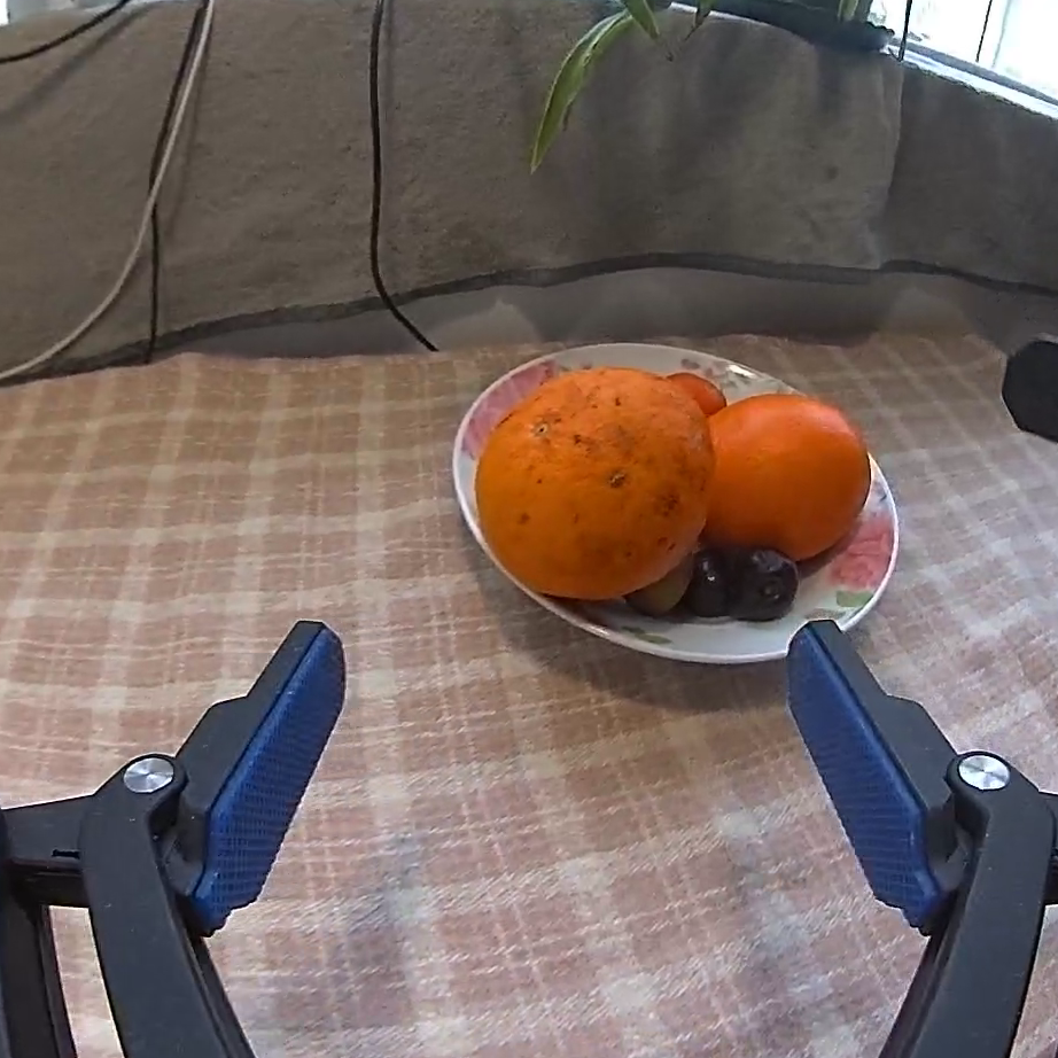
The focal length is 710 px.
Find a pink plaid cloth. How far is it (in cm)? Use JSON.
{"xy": [569, 915], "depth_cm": 16.3}
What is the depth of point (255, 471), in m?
0.289
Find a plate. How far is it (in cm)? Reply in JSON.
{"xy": [843, 583], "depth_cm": 24.3}
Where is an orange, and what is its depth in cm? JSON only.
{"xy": [594, 474], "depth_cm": 18.7}
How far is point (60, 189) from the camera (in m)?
0.281
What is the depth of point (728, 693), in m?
0.231
